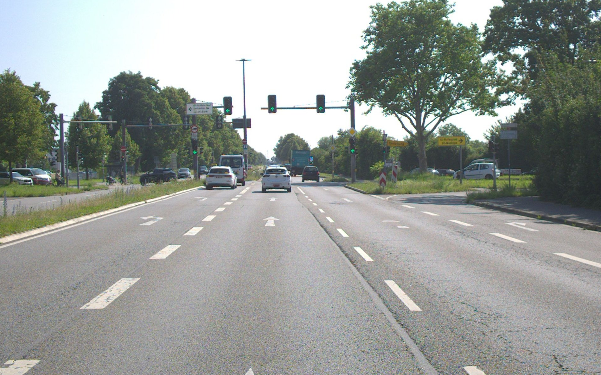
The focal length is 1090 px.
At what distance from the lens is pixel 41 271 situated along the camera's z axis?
15.3 metres

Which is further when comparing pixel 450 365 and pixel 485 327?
pixel 485 327

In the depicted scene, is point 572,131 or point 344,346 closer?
point 344,346

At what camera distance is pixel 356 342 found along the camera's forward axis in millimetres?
9401

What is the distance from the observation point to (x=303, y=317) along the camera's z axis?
1096 centimetres

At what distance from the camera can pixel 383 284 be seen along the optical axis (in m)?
14.0

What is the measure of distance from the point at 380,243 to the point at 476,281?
6681 millimetres

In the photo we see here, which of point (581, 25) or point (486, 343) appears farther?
point (581, 25)

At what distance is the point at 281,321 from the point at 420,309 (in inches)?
71.8

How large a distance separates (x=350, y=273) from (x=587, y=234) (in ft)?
39.9

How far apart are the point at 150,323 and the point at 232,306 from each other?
139cm

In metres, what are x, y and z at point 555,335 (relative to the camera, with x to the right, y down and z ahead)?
(2.35, 1.36, 10.03)

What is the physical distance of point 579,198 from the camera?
4016 centimetres

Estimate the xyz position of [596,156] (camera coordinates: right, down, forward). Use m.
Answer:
(10.30, -1.09, 37.77)

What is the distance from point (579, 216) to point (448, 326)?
22.7m

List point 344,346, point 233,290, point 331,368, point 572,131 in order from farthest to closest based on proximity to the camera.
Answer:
point 572,131
point 233,290
point 344,346
point 331,368

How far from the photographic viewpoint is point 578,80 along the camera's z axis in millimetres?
41375

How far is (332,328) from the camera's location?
10250 millimetres

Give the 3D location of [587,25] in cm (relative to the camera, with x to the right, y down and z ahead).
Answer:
(1522, -855, 5753)

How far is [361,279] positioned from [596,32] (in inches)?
1653

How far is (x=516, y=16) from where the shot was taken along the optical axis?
5487 centimetres

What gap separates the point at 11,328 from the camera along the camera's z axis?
10.0m

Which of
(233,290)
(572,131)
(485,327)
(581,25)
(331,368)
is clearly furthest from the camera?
(581,25)
